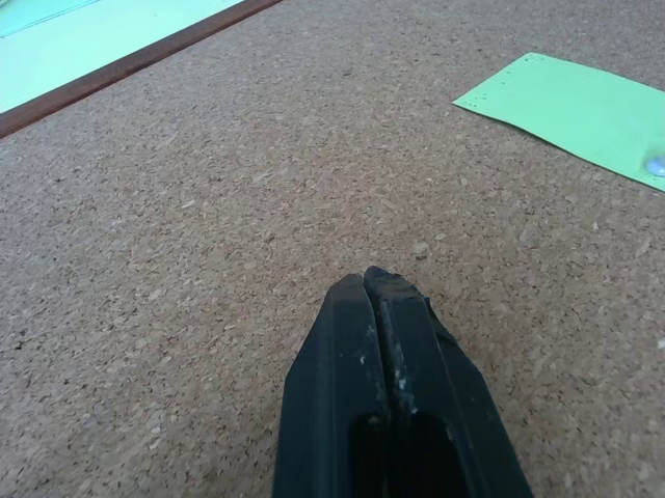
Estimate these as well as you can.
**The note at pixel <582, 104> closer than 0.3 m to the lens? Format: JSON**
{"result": true}

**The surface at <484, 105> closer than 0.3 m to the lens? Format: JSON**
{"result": true}

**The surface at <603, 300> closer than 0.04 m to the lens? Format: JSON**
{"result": false}

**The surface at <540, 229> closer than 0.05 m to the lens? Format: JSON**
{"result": false}

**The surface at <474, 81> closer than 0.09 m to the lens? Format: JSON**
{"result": false}

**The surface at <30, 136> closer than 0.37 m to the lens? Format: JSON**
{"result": true}

